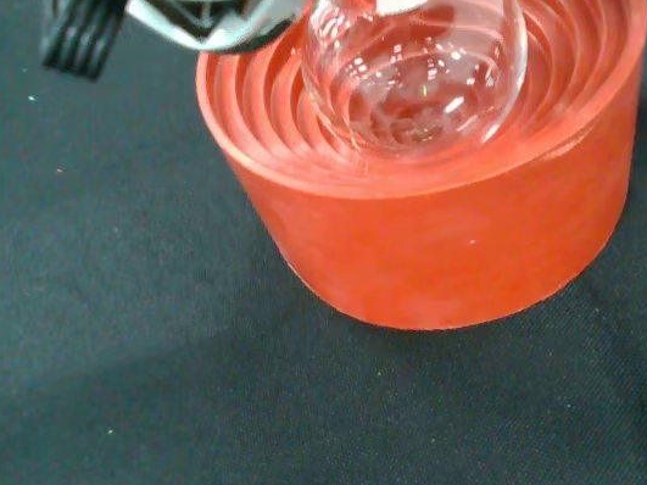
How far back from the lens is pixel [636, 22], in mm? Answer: ~141 mm
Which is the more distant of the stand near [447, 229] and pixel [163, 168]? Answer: pixel [163, 168]
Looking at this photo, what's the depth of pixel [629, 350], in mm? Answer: ~155 mm
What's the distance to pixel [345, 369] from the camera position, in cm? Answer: ~16.9 cm
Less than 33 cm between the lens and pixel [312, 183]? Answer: yes
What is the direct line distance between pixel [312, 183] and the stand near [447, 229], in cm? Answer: ~2.7 cm
